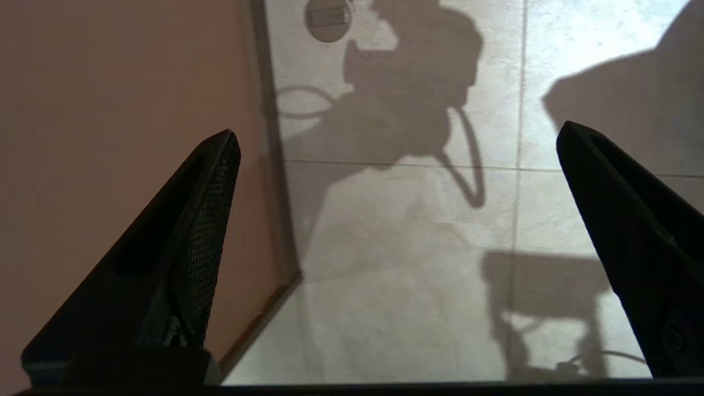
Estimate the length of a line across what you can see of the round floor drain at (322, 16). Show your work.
Physical size: about 5.6 cm
Edge pixels: (305, 16), (350, 16)
Size in pixels = 350 - 305 = 45 px
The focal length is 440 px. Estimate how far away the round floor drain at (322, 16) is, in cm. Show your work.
Distance = focal length * physical size / size in pixels = 440 * 5.6 / 45 = 54.8 cm
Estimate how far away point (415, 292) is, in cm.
59.6
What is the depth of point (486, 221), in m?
0.54
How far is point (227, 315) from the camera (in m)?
0.48
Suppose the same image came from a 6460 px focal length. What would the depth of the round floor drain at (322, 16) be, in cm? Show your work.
Distance = focal length * physical size / size in pixels = 6460 * 5.6 / 45 = 803.9 cm
